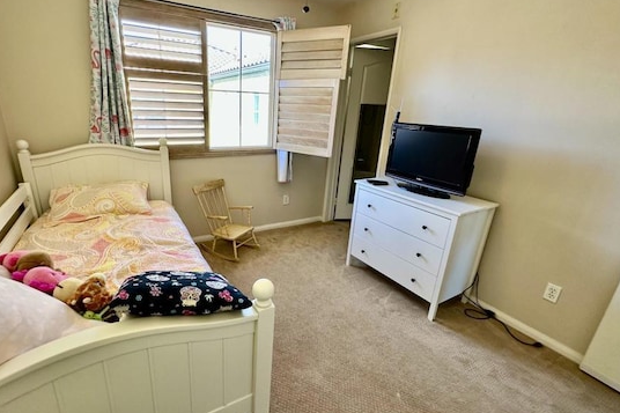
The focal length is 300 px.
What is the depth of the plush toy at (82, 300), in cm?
110.8
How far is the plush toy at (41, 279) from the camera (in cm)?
118.8
